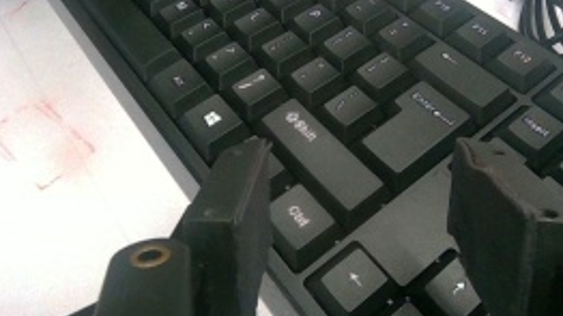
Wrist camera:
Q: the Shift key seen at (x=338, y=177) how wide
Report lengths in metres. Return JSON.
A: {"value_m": 0.018}
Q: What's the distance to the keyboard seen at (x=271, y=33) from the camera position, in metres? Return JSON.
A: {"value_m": 0.182}
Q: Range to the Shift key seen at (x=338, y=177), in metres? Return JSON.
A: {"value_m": 0.142}
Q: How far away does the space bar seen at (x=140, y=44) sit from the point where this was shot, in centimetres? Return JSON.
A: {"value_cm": 18.4}
